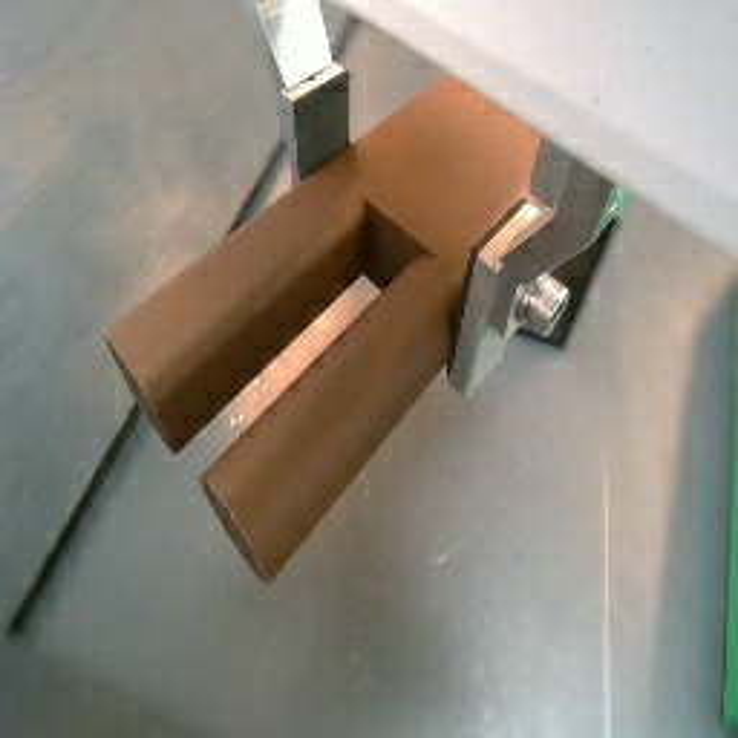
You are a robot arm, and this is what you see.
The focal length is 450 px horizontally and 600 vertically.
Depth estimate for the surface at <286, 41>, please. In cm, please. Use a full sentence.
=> Along the camera's viewing axis, the surface at <286, 41> is 14 cm out.
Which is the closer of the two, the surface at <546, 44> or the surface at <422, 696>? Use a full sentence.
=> Of the surface at <546, 44> and the surface at <422, 696>, the shallower in depth is the surface at <546, 44>.
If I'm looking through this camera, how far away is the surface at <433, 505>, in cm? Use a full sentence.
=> Measured from the camera, the surface at <433, 505> is 23 cm away.
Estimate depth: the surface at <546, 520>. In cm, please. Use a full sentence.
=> Judging by eye, the surface at <546, 520> is 22 cm from the camera.
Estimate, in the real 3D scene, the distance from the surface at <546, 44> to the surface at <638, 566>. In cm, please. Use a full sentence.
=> Going straight from the surface at <546, 44> to the surface at <638, 566> covers 21 cm.
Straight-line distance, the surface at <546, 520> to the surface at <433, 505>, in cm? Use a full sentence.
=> Measured in 3D, the distance from the surface at <546, 520> to the surface at <433, 505> is 6 cm.
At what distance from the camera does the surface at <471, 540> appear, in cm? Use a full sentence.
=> In this image, the depth of the surface at <471, 540> is roughly 22 cm.
